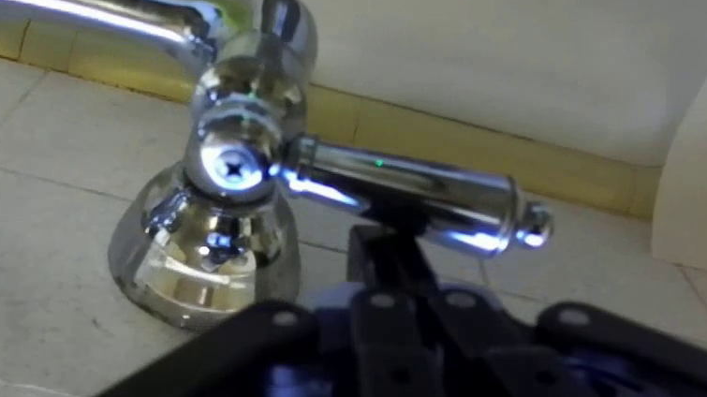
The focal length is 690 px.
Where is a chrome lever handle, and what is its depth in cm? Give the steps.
Location: (462, 207)
Edge pixels: (282, 172), (552, 229)
Apparent size = √((552 - 282)² + (229 - 172)²) = 276 px
Actual size ≈ 6.0 cm
Distance = focal length · actual size / apparent size = 690 · 6.0 / 276 = 15.0 cm
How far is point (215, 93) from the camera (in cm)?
16.6
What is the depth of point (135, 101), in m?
0.35
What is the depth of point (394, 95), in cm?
36.7
